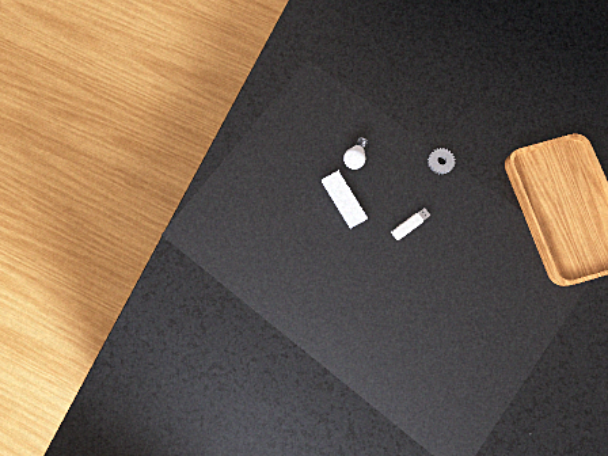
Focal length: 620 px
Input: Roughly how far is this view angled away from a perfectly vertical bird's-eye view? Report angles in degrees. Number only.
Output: 11
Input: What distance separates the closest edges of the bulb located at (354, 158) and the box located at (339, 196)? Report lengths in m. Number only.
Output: 0.012
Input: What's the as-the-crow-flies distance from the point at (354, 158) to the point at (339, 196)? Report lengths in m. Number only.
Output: 0.051
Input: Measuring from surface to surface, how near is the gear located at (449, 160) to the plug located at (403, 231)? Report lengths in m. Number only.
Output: 0.051
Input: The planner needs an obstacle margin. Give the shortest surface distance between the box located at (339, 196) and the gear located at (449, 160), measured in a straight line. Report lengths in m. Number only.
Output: 0.107
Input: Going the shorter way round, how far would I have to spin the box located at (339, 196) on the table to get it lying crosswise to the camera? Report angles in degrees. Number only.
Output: 60
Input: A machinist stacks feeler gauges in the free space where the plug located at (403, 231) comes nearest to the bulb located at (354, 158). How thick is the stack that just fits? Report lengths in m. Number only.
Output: 0.087
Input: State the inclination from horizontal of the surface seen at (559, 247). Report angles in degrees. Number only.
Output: 0
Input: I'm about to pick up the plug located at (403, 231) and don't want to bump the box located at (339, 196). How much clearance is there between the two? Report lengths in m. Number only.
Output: 0.034
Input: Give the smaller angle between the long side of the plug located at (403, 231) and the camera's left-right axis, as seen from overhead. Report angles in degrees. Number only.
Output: 37
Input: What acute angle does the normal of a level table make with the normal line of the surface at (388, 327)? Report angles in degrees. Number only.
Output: 0
